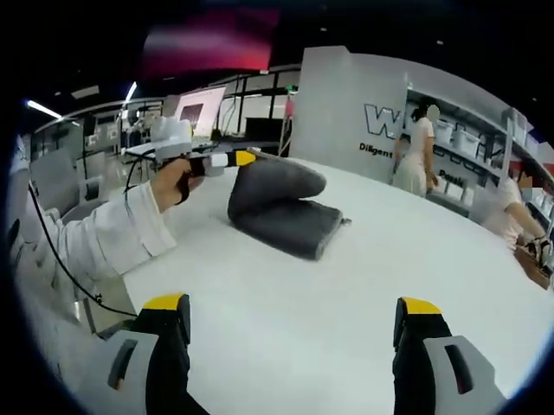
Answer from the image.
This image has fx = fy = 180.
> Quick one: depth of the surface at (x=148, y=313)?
2.6in.
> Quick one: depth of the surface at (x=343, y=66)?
82.1in.
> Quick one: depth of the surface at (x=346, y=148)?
99.6in.
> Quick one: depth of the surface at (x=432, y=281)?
10.0in.
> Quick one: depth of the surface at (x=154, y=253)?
9.4in.
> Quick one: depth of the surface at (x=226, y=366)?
5.0in.
